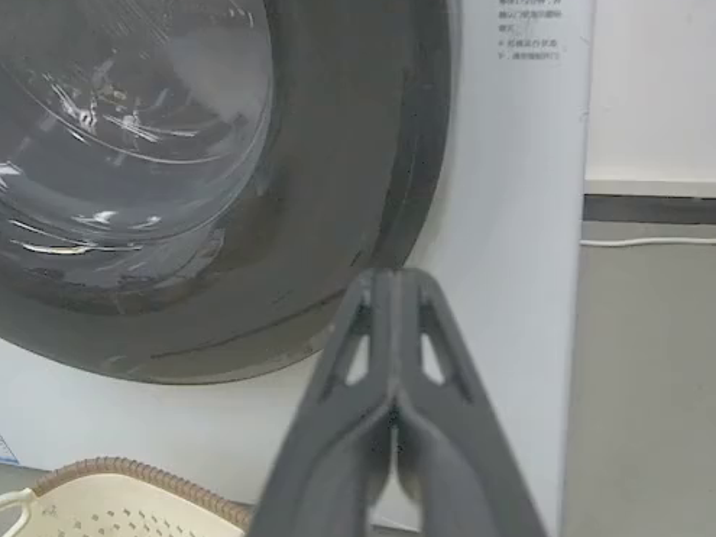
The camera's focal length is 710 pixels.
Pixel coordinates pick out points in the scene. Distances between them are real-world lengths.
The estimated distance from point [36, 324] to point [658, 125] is 75 centimeters.
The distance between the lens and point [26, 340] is 52 centimeters.
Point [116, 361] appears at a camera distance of 49 centimeters.
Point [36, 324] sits 50 centimeters from the camera.
